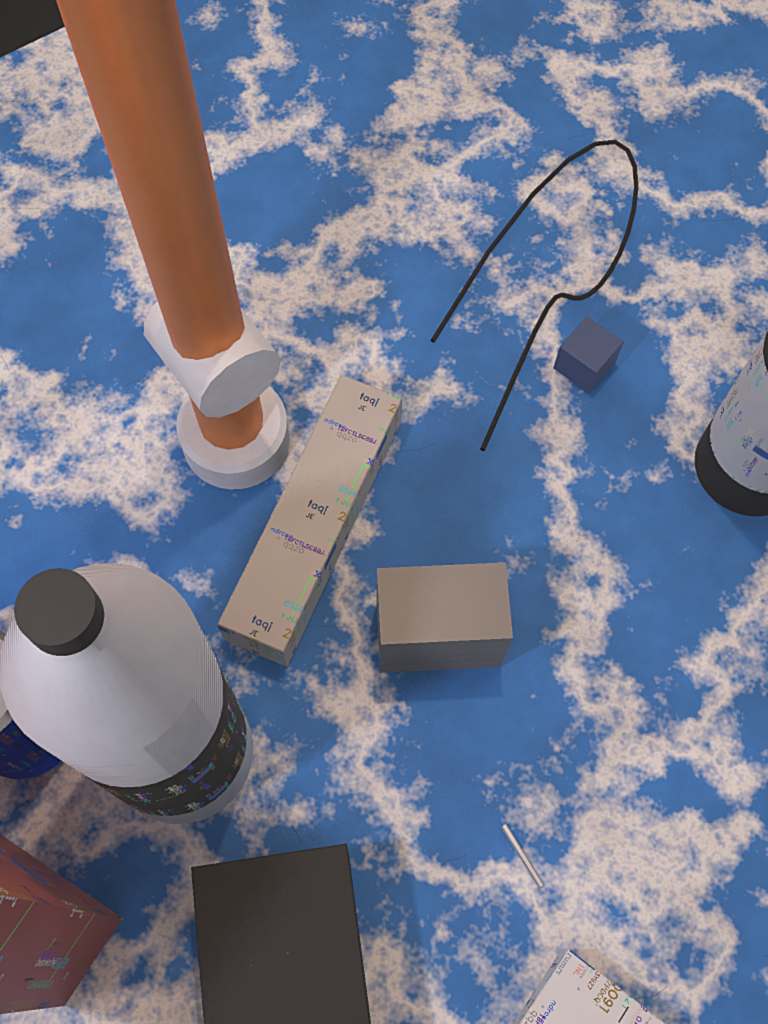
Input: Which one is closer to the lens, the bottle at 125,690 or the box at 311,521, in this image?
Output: The bottle
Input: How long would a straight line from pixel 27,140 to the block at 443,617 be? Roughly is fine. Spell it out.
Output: Fifty-one centimetres
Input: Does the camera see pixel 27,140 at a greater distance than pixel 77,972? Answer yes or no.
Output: Yes
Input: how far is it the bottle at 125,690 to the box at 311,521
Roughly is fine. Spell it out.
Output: Twenty-eight centimetres
